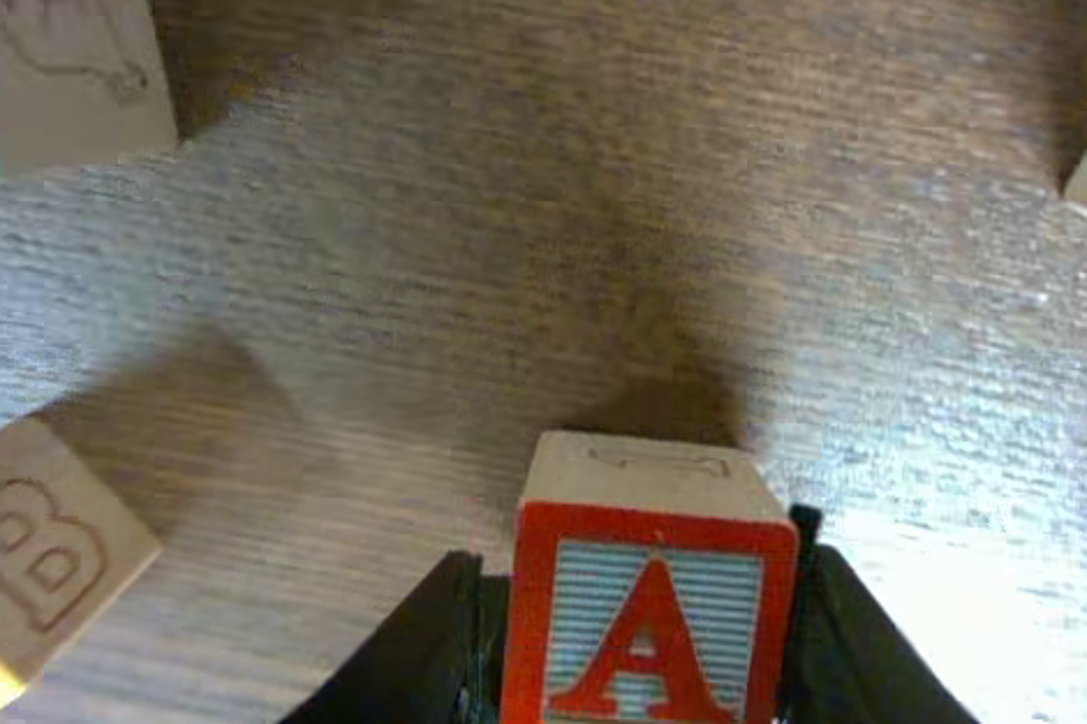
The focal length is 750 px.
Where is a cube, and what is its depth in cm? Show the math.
Position in the image: (657, 537)
Endpoints: (514, 582), (790, 609)
Apparent span = √((790 − 514)² + (609 − 582)²) = 277 px
Actual span ≈ 3.0 cm
Distance from the camera = focal length × actual span ÷ apparent span = 750 × 3.0 ÷ 277 = 8.1 cm
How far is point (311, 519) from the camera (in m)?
0.12
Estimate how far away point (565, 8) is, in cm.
9.2
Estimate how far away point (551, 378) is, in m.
0.11
